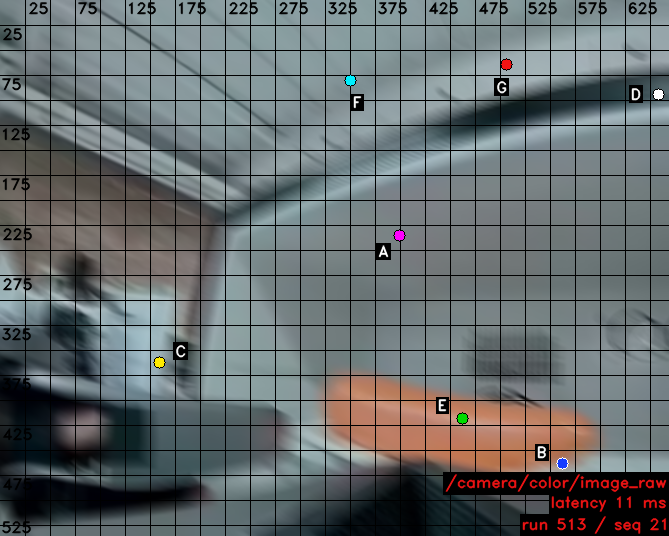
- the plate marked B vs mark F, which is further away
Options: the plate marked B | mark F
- mark F
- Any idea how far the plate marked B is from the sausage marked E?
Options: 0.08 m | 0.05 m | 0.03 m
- 0.05 m
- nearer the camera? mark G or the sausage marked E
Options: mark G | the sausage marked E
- the sausage marked E
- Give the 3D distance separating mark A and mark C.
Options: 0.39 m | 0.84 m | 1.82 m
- 1.82 m
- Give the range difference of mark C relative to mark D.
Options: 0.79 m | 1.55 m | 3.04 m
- 1.55 m
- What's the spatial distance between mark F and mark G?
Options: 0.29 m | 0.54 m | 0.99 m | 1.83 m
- 0.99 m
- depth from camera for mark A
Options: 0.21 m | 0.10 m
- 0.21 m
